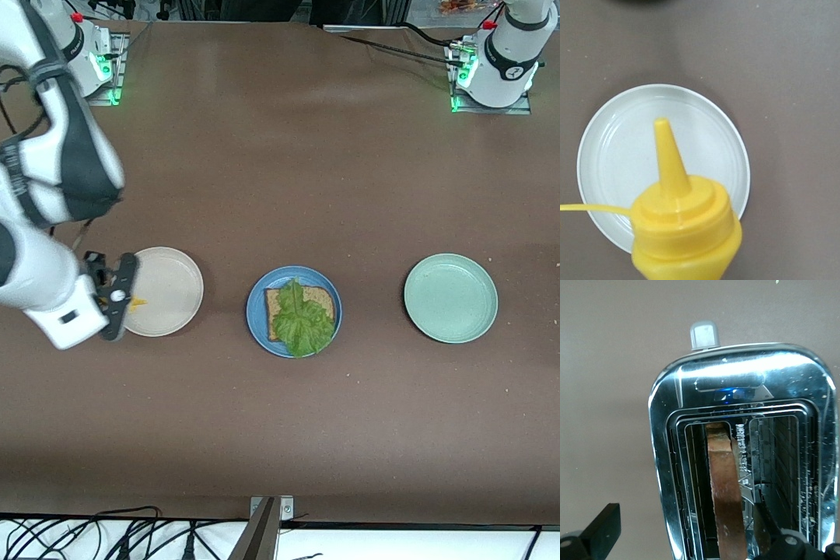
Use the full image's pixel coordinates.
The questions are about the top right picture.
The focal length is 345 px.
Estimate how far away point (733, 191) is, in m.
0.38
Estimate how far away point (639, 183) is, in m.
0.40
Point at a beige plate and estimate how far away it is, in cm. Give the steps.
Location: (614, 170)
Edges: (581, 141), (746, 154)
Apparent size = √((746 − 581)² + (154 − 141)²) = 166 px
Physical size ≈ 18.6 cm
Depth = focal length × physical size ÷ apparent size = 345 × 18.6 ÷ 166 = 38.7 cm
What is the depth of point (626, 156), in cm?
39.9
